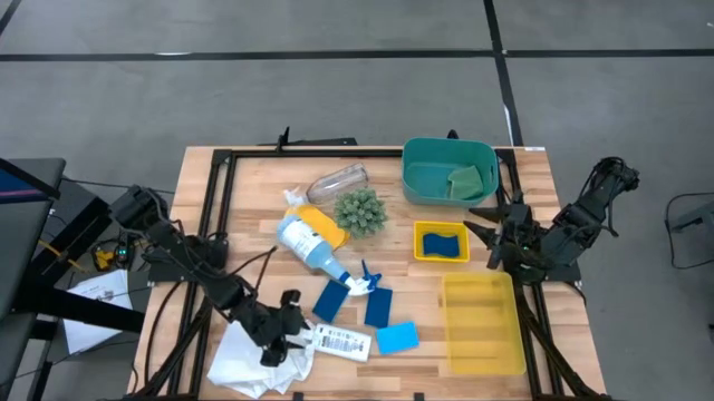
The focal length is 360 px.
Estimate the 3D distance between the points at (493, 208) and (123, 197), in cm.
75.2
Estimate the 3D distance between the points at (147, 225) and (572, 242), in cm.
81.8
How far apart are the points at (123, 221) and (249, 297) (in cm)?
28.3
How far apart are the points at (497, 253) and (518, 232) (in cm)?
6.1
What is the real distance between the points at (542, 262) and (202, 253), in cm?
85.9
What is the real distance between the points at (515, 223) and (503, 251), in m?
0.066
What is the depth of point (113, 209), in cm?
66.3
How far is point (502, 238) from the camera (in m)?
0.737
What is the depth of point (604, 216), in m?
0.700
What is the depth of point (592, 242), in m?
0.680
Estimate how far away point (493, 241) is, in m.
0.740
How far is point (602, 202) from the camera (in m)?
0.724
